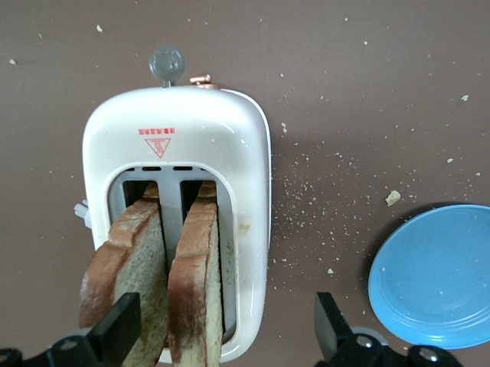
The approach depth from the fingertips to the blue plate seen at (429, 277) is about 0.20m.
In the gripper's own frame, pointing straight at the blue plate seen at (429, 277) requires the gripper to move down.
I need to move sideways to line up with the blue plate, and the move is 0.24m to the right.
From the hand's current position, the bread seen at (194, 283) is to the left.
